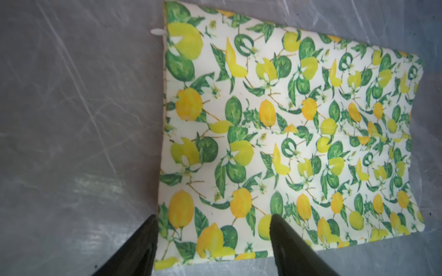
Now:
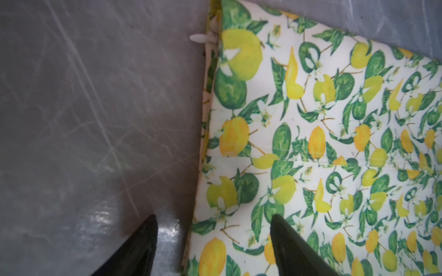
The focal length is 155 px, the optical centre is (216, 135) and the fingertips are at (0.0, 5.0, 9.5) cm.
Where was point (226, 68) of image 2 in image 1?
[173, 50]
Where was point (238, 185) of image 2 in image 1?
[199, 146]
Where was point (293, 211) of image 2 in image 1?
[255, 173]
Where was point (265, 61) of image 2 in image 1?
[205, 46]
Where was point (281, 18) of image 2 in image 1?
[217, 16]
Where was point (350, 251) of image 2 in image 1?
[316, 211]
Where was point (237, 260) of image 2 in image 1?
[204, 212]
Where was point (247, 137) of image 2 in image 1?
[201, 106]
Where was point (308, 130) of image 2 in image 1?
[257, 103]
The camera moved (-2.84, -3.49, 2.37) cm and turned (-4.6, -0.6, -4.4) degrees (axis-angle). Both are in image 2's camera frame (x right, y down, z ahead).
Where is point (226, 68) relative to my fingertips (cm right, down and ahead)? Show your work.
Match in image 1: (173, 50)
Lens distortion: small
With the camera's turn undone = (173, 50) rotated by (4.6, 0.6, 4.4) degrees = (180, 30)
Parallax in x = 180 − 226 = -46 px
Pixels from centre = 180 − 216 = -36 px
Depth = (focal length × move right − pixels from centre × move ahead) / parallax = (155 × (-2.84) − (-36) × 2.37) / (-46) = (-440.2 − (-85.32)) / (-46) = -354.88 / (-46) = 7.7 cm
Right of the camera ≈ 0.5 cm
Down from the camera ≈ -3.1 cm
Offset = (right, down, depth) − fingertips = (0.5, -3.1, 7.7) − (0.0, 5.0, 9.5) = (0.5, -8.1, -1.8) cm
Between the fingers? no
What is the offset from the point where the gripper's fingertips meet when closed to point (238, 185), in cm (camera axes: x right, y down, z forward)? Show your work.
Match in image 1: (199, 146)
Lens distortion: small
With the camera's turn undone = (199, 146) rotated by (4.6, 0.6, 4.4) degrees = (200, 132)
Parallax in y = 132 − 185 = -53 px
Pixels from centre = 132 − 135 = -3 px
Depth = (focal length × move down − pixels from centre × move ahead) / parallax = (155 × (-3.49) − (-3) × 2.37) / (-53) = (-540.95 − (-7.11)) / (-53) = -533.84 / (-53) = 10.1 cm
Right of the camera ≈ 1.4 cm
Down from the camera ≈ 3.0 cm
Offset = (right, down, depth) − fingertips = (1.4, 3.0, 10.1) − (0.0, 5.0, 9.5) = (1.4, -2.0, 0.6) cm
Between the fingers? maybe
